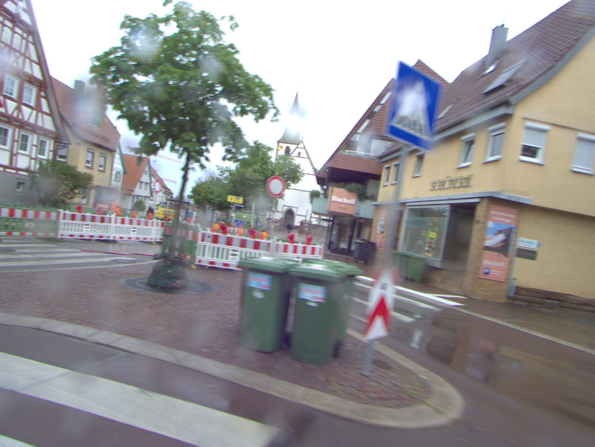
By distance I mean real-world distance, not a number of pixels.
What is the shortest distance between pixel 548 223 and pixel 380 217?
983 cm

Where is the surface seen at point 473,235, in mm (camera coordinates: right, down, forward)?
(6897, 479, 14633)

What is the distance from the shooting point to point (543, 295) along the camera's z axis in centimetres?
1268

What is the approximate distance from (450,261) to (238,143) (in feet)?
35.2

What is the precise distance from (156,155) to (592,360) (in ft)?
29.0

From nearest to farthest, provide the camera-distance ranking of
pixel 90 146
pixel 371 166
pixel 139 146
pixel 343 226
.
pixel 139 146, pixel 371 166, pixel 90 146, pixel 343 226

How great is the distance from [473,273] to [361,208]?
14064 mm

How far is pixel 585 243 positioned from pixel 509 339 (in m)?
8.34

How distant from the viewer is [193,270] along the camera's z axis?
33.3 feet

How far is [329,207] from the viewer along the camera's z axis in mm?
26315

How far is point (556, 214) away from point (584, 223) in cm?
108

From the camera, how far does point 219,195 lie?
103 ft

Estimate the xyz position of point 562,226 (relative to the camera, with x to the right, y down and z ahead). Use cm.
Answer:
(901, 9, 1278)

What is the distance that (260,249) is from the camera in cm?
1060

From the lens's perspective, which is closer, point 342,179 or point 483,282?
point 483,282

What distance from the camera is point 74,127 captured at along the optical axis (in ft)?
89.4

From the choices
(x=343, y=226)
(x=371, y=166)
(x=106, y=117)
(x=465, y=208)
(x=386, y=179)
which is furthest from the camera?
(x=343, y=226)

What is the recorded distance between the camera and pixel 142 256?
11.8 m

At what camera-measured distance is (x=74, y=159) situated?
26.8m

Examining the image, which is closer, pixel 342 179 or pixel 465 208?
pixel 465 208

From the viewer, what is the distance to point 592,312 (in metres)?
12.9

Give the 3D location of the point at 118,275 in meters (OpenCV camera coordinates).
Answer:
(-3.89, 1.09, 7.82)

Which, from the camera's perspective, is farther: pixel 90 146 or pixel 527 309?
pixel 90 146
